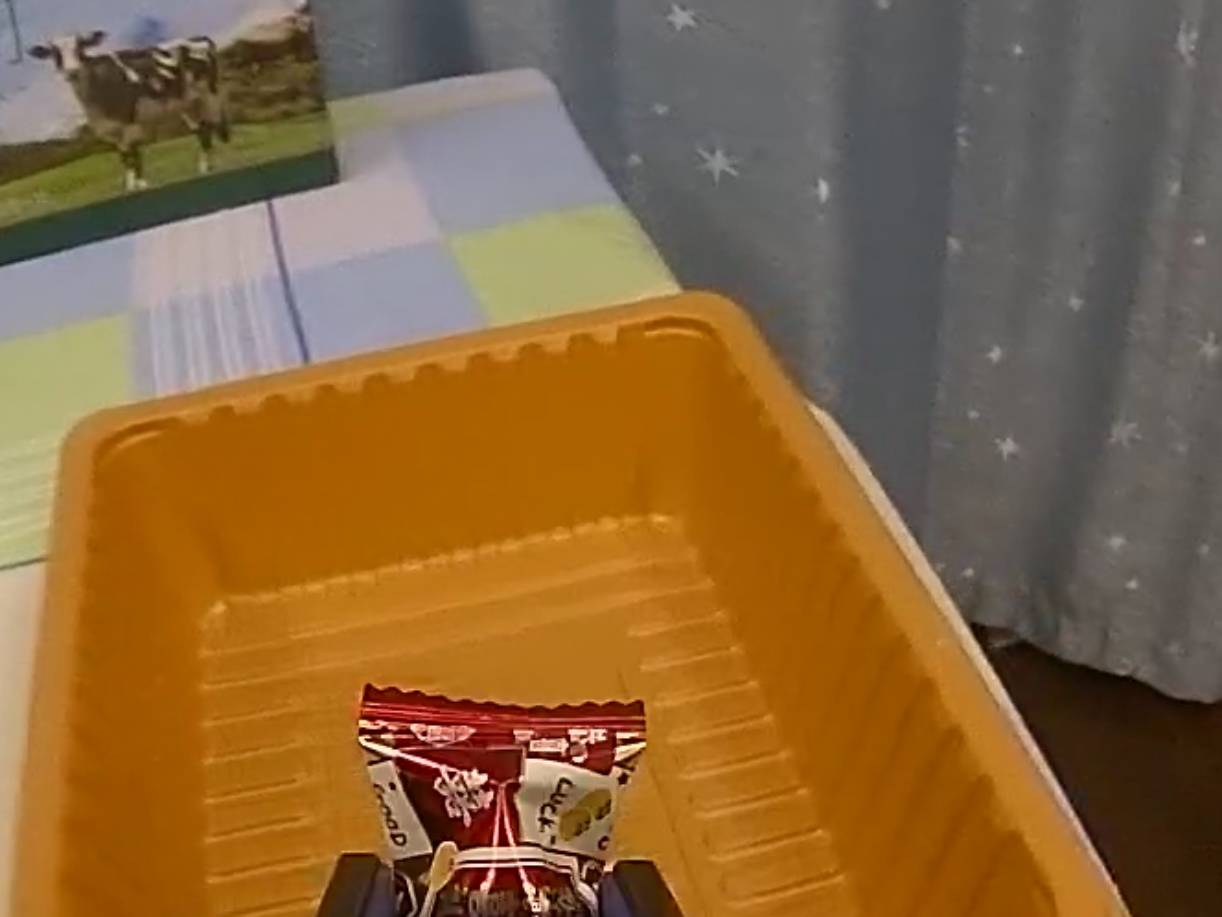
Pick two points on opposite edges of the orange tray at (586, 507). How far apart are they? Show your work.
Physical size ≈ 23.0 cm
Opposite edges: (40, 645), (975, 652)
Apparent size = √((975 − 40)² + (652 − 645)²) = 935 px
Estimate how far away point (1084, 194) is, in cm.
107.8
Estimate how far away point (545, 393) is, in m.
0.436
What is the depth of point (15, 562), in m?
0.483
